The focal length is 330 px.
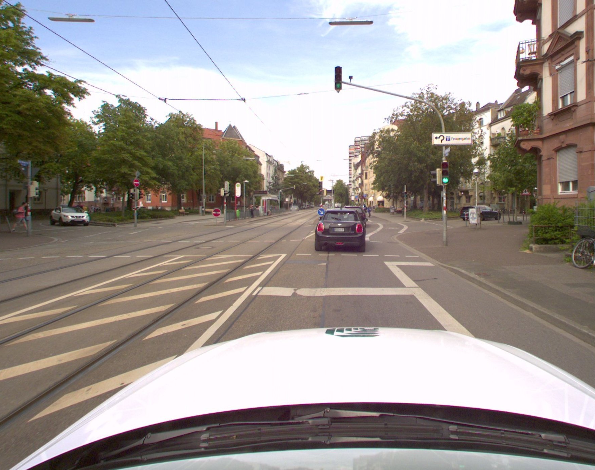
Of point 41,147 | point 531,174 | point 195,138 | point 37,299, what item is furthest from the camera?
point 195,138

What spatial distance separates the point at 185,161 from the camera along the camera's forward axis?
45.0 meters

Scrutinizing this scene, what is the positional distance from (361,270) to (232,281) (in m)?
2.89

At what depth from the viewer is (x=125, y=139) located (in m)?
34.2

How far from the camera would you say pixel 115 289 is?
673cm

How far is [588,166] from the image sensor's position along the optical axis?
11.1 m

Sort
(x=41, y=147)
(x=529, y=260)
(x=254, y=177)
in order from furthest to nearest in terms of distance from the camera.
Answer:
(x=254, y=177)
(x=41, y=147)
(x=529, y=260)

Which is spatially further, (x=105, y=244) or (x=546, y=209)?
(x=105, y=244)

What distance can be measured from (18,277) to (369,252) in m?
8.65

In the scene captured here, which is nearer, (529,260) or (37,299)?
(37,299)

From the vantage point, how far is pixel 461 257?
8.90 m

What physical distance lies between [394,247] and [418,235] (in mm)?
5130

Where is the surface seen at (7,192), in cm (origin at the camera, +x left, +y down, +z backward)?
(3526, -558, -4651)

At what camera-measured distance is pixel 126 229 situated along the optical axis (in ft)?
81.7

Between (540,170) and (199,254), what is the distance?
652 inches

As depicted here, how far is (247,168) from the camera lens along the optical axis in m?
60.8

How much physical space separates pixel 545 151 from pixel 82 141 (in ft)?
131

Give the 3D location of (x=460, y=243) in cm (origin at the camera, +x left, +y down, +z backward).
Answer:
(-641, 34, -1204)

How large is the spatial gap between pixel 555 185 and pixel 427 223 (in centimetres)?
1168

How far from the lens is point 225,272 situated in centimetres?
789

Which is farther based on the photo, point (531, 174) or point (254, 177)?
point (254, 177)

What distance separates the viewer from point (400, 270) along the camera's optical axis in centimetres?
766

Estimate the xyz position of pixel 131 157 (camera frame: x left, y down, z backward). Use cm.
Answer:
(1547, -739, -3349)
